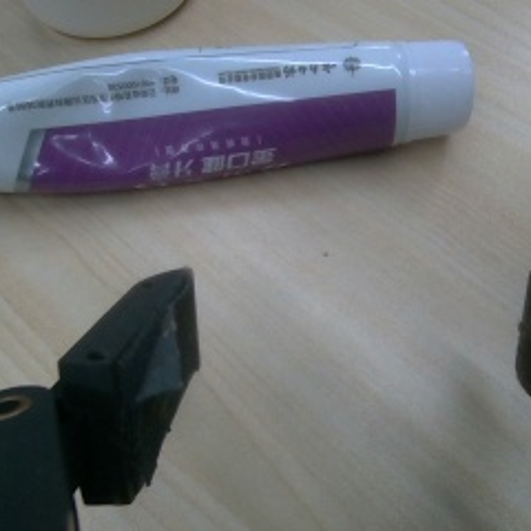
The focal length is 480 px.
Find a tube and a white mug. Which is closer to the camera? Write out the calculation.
Tube: at (160, 118), depth ≈ 13.7 cm
White mug: at (85, 23), depth ≈ 18.4 cm
Compare the depths: 13.7 < 18.4
Closer to the camera: tube
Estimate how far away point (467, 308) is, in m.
0.135
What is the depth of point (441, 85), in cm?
13.6
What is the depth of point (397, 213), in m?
0.149
